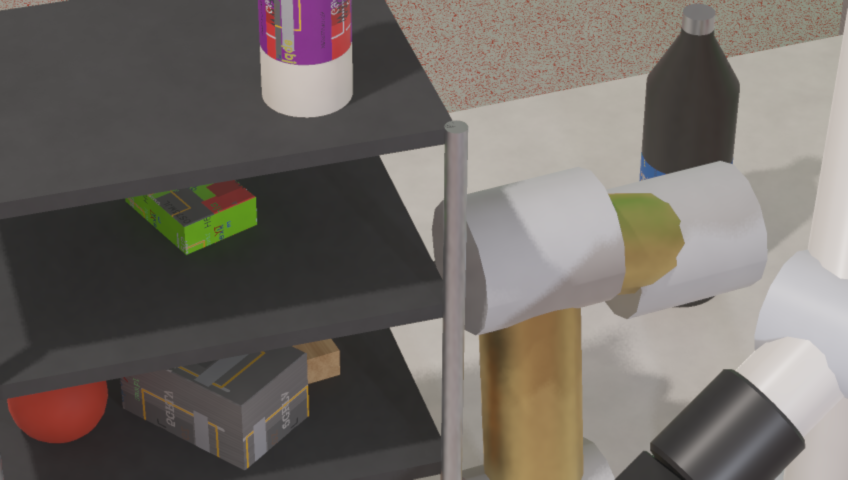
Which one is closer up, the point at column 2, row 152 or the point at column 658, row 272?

The point at column 2, row 152.

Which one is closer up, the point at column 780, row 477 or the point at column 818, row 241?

The point at column 818, row 241.

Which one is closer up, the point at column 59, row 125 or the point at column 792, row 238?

The point at column 59, row 125.

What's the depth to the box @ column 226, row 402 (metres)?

1.69 m.

